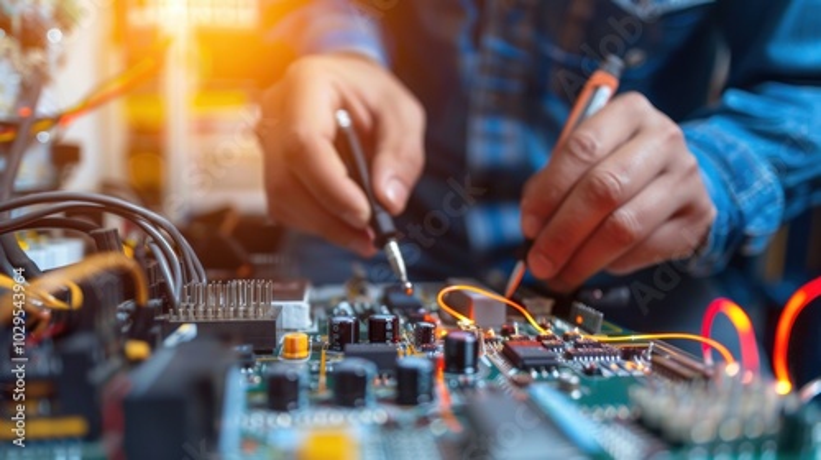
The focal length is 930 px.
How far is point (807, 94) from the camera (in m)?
0.566
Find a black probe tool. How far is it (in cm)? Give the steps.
Pixel: (376, 207)
Edge pixels: (337, 110), (409, 293)
Size in pixels = sqrt((409 - 337)^2 + (293 - 110)^2) = 197 px
Real size: about 10.7 cm
Depth = focal length * real size / size in pixels = 930 * 10.7 / 197 = 50.5 cm
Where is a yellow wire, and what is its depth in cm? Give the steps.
Pixel: (595, 337)
Edge pixels: (437, 298), (729, 354)
Size in pixels = sqrt((729 - 437)^2 + (354 - 298)^2) = 297 px
Real size: about 12.6 cm
Depth = focal length * real size / size in pixels = 930 * 12.6 / 297 = 39.5 cm
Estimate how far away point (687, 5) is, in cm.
57.6
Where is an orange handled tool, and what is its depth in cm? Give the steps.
Pixel: (577, 115)
Edge pixels: (504, 296), (611, 55)
Size in pixels = sqrt((611 - 504)^2 + (296 - 55)^2) = 264 px
Real size: about 14.3 cm
Depth = focal length * real size / size in pixels = 930 * 14.3 / 264 = 50.4 cm
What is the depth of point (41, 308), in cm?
33.3
